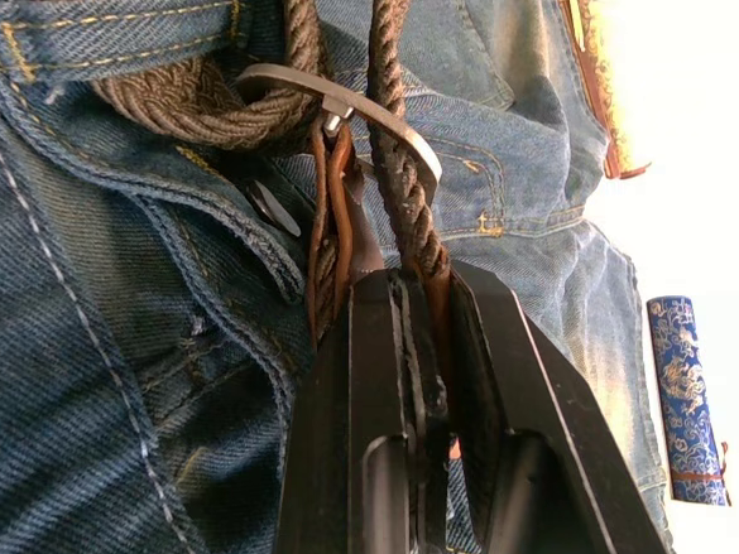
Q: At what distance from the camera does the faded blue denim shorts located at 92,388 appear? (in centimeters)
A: 8.2 cm.
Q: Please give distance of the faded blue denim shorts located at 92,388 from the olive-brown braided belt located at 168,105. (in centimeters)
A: 5.1 cm.
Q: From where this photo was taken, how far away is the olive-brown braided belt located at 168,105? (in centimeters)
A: 8.9 cm.
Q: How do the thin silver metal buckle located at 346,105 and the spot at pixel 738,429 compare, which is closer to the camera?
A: The thin silver metal buckle located at 346,105.
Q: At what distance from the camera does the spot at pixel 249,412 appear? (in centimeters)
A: 9.6 cm.
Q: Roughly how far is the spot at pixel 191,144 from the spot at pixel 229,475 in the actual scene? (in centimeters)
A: 6.4 cm.
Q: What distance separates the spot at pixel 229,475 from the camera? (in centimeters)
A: 9.1 cm.
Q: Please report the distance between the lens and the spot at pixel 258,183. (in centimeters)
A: 10.7 cm.
